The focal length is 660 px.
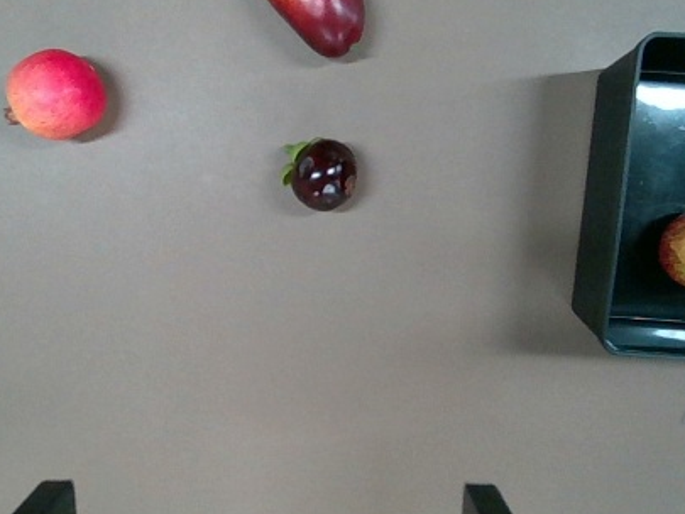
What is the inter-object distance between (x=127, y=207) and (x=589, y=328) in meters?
0.445

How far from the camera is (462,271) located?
0.611 metres

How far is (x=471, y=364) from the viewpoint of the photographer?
62.3 cm

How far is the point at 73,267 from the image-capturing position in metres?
0.615

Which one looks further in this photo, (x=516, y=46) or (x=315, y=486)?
(x=315, y=486)

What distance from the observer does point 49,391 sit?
2.076 ft

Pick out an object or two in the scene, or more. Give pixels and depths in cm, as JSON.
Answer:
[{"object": "box", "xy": [601, 195], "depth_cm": 55.1}]

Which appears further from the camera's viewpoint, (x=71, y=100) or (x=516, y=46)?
(x=516, y=46)

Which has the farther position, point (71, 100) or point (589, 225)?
point (589, 225)

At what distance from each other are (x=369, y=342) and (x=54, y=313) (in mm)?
306

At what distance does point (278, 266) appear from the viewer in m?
0.612

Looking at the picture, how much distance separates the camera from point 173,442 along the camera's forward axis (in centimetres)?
63.8

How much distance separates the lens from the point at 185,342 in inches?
24.56

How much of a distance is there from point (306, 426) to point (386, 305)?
143mm

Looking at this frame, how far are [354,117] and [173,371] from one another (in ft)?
0.970

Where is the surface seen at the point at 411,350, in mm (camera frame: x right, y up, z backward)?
(65, -89, -622)

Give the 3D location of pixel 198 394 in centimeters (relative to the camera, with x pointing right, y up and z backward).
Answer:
(-14.1, -13.5, -63.1)

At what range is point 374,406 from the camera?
630mm
